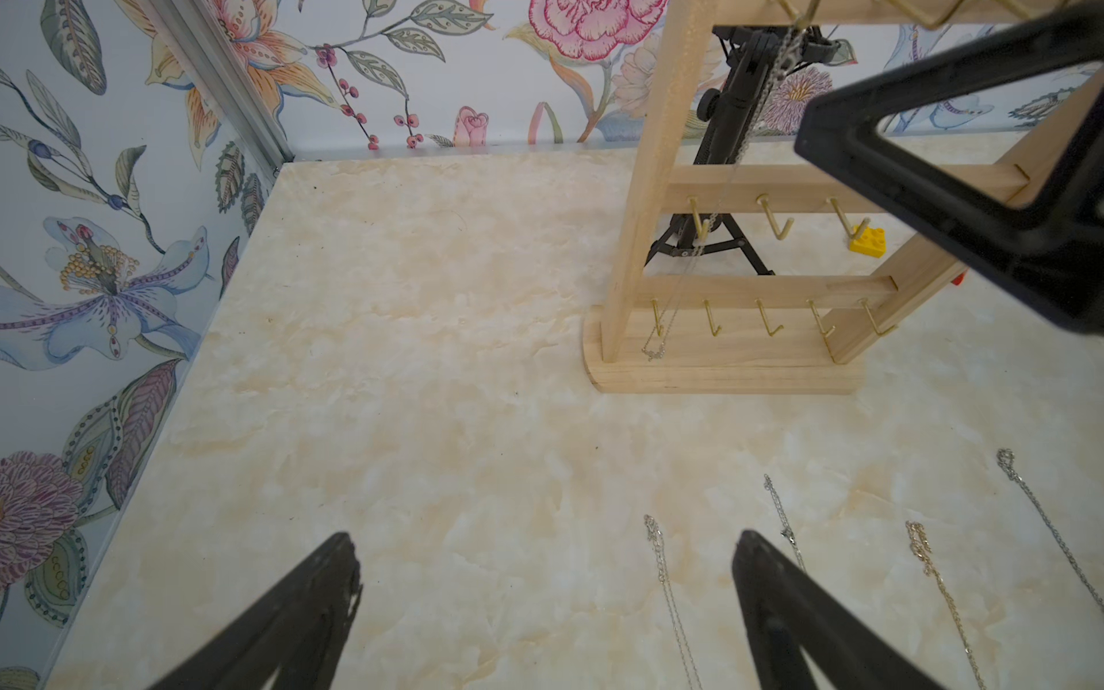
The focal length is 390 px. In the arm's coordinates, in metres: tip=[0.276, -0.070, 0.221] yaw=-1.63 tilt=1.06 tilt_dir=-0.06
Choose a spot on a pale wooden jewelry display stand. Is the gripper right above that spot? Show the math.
Pale wooden jewelry display stand: pixel (742, 360)
Going straight down, the gripper lands at: (547, 590)
Offset right in the picture ~ 0.176 m
Offset up in the picture ~ 0.164 m
Picture right, in the arm's axes = (cos(yaw), sin(yaw)) = (cos(-1.63), sin(-1.63)) = (-0.059, -0.998)
Picture up, in the arm's axes = (-sin(yaw), cos(yaw)) = (0.998, -0.059)
Move = offset right * picture right + offset up * picture up = 0.176 * (-0.059, -0.998) + 0.164 * (0.998, -0.059) = (0.153, -0.185) m
Target = tip + move = (0.276, -0.070) + (0.153, -0.185) = (0.429, -0.255) m
Length of the move = sqrt(0.153**2 + (-0.185)**2) = 0.240 m
Lined up (within 0.02 m)? 0.240 >= 0.02, so no
